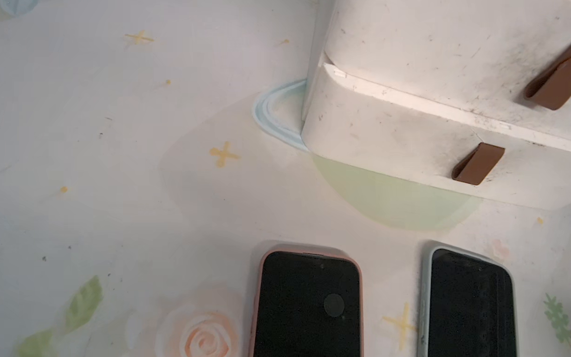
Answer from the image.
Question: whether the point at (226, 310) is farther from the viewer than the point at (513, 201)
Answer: no

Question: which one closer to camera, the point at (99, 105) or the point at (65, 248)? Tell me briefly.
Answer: The point at (65, 248), it seems.

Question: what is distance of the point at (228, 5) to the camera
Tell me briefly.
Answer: Around 33.9 centimeters.

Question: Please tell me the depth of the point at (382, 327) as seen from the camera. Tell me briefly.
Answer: Approximately 21.2 centimeters.

